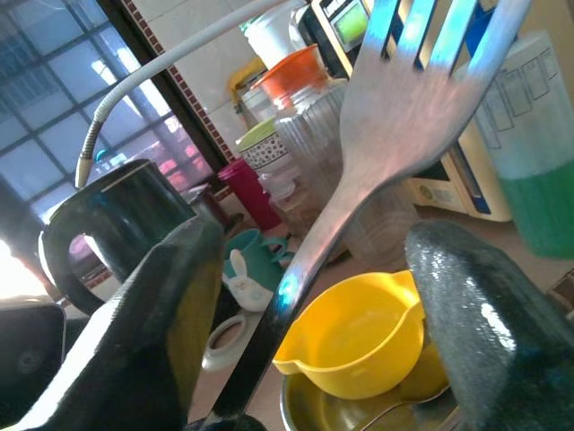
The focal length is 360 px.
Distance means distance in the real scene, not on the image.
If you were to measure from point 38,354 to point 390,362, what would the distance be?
0.202m

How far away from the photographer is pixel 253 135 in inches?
21.14

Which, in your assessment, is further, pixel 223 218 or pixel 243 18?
pixel 223 218

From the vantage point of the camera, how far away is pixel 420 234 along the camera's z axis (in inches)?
3.78

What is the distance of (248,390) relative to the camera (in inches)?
3.84

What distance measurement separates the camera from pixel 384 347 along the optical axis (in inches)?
9.48

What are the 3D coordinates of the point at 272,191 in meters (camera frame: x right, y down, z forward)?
(-0.018, -0.025, 0.470)

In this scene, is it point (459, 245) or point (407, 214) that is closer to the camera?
point (459, 245)

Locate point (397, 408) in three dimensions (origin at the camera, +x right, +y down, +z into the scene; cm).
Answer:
(7.7, 13.6, 24.9)

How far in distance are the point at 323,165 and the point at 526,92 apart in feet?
0.627

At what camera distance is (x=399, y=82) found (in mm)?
125

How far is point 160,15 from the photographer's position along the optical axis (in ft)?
2.850

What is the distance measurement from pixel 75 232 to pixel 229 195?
411mm

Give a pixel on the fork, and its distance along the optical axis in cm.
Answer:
(395, 117), 12.3 cm

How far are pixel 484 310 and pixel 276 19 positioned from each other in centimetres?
60.0

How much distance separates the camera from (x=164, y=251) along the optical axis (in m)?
0.075

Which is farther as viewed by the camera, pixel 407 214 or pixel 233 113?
pixel 233 113

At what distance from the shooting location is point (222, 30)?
1.253 ft
